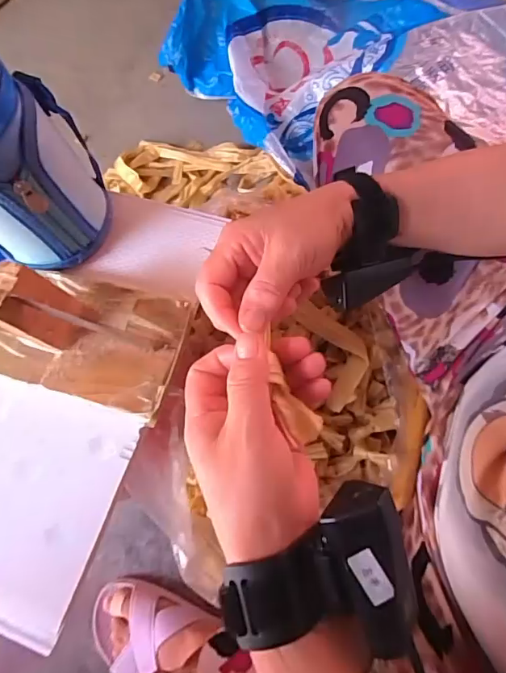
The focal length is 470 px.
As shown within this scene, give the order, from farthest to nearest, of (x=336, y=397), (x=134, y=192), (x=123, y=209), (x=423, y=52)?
(x=134, y=192) → (x=423, y=52) → (x=336, y=397) → (x=123, y=209)

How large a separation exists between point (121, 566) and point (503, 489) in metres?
0.53

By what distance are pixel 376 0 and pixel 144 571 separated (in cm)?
104.2

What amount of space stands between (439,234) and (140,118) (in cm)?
77.7

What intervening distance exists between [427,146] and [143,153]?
0.60 m

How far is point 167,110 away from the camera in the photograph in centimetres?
92.0

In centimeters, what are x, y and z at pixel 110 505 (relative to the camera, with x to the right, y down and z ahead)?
(-9.3, 10.4, 34.5)

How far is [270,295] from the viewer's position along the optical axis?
28.3 cm

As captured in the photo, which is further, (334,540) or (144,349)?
(144,349)

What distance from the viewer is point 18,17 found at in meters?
0.99

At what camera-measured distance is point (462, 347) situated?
0.43 meters

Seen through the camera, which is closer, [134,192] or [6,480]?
[6,480]

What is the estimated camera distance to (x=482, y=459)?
0.33 m

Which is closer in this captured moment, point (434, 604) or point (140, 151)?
point (434, 604)

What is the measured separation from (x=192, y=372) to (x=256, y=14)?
2.597ft

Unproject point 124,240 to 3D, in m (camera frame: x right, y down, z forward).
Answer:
(-0.110, -0.089, 0.406)

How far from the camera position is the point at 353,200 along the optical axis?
1.029 feet

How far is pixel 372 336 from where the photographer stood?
0.57 m

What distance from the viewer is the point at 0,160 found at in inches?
11.37

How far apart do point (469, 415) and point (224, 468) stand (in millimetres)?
193

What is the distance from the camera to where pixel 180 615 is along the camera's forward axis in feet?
2.05

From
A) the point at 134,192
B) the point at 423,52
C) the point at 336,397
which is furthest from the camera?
the point at 134,192

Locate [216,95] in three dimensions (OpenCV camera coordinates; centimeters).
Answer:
(-7.0, -47.2, 84.2)
